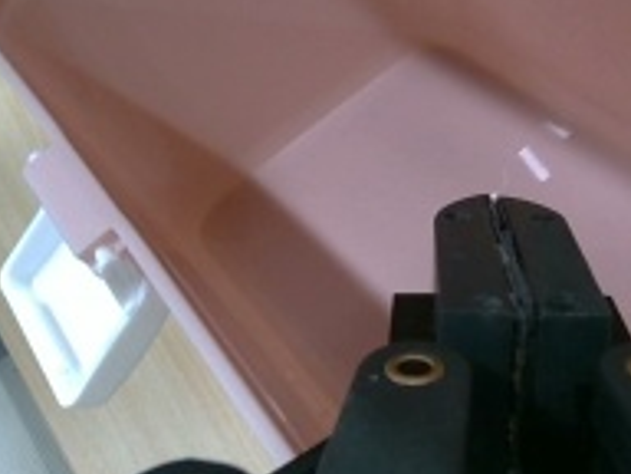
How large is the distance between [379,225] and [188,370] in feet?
0.289

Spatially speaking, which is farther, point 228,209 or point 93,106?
point 228,209

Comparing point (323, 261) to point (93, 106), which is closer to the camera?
point (93, 106)

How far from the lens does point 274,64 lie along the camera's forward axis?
0.294 m

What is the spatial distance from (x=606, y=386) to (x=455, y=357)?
0.050 feet

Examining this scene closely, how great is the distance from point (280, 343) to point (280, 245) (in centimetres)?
4.4

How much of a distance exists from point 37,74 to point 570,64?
18.4cm

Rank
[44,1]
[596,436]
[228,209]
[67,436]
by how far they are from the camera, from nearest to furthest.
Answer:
[596,436], [44,1], [67,436], [228,209]

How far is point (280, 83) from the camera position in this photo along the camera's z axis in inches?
11.89

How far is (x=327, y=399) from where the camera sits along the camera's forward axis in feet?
0.801

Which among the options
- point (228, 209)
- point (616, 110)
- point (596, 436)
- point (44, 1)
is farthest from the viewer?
point (228, 209)

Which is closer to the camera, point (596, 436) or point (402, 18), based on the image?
point (596, 436)

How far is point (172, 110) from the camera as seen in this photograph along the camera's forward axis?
0.279 m

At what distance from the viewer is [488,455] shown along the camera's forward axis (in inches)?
3.13

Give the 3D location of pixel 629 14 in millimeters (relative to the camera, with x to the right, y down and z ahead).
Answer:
(103, -73, 219)

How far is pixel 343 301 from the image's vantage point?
0.265m

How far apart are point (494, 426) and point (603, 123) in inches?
8.42

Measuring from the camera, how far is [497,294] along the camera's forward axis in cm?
8.0

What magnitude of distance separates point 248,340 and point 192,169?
0.249 ft

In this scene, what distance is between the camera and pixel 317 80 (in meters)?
0.312

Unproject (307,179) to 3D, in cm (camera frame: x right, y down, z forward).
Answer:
(-0.2, -2.4, 30.5)

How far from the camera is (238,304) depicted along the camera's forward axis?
0.280 metres

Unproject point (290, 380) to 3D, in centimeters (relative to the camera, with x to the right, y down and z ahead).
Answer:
(-0.7, 4.9, 25.2)
